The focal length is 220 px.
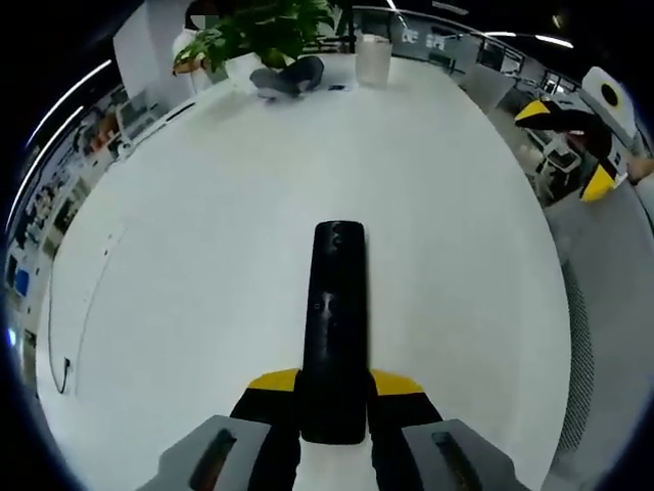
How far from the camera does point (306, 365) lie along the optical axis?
111 mm

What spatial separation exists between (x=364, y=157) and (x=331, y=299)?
17.9 cm

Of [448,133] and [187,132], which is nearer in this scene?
[448,133]

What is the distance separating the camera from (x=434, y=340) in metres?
0.13

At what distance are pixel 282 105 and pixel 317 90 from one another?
111 millimetres

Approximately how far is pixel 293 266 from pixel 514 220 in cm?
24.4

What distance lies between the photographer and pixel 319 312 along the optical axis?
12.3 centimetres

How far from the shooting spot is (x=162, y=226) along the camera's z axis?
0.620ft

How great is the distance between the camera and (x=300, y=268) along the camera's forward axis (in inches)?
6.32

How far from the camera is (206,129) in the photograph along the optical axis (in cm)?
30.8

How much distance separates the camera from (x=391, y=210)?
0.611ft

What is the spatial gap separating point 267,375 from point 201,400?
0.265 ft

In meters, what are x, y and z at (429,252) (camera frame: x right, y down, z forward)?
(0.074, -0.010, 0.165)

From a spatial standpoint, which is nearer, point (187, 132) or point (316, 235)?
point (316, 235)

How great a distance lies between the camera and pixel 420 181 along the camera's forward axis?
0.21 m

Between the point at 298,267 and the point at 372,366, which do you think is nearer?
the point at 372,366

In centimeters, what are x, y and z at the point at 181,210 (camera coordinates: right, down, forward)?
(-18.5, -6.4, 19.9)
